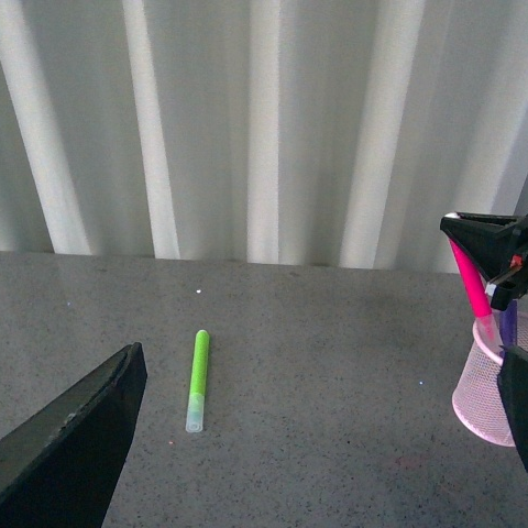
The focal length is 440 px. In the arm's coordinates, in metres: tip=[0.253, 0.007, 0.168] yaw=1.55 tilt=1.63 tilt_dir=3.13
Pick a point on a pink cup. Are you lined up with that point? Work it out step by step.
Pink cup: at (483, 396)
Spot straight below the gripper: below the picture
Error right in the picture ≈ 0.185 m
Error up in the picture ≈ 0.225 m
Picture right, in the arm's axes = (cos(yaw), sin(yaw)) = (cos(1.55), sin(1.55)) = (0.021, 1.000)
Picture up, in the arm's axes = (-sin(yaw), cos(yaw)) = (-1.000, 0.021)
Move = error right · picture right + error up · picture up = 0.185 · (0.021, 1.000) + 0.225 · (-1.000, 0.021) = (-0.221, 0.190) m
New position = tip + move = (0.253, 0.007) + (-0.221, 0.190) = (0.032, 0.197) m
Length of the move = √((-0.221)² + 0.190²) = 0.291 m
Lined up (within 0.02 m)? 0.291 ≥ 0.02, so no
